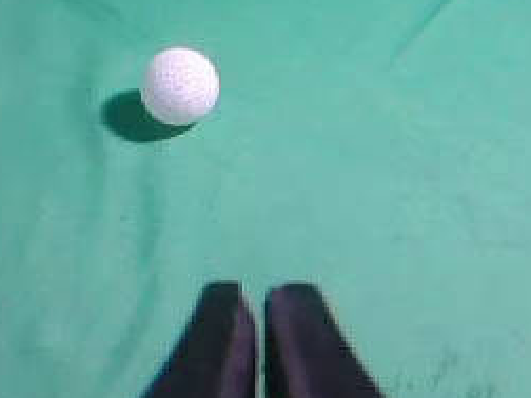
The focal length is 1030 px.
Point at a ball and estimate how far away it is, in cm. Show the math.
Position in the image: (182, 76)
Edges: (180, 47), (180, 125)
Span in the image = 125 - 47 = 78 px
Actual span: about 4.0 cm
Distance = focal length * actual span / span in the image = 1030 * 4.0 / 78 = 52.8 cm
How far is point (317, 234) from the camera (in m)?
0.491
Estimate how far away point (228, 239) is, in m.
0.490
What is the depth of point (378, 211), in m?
0.500
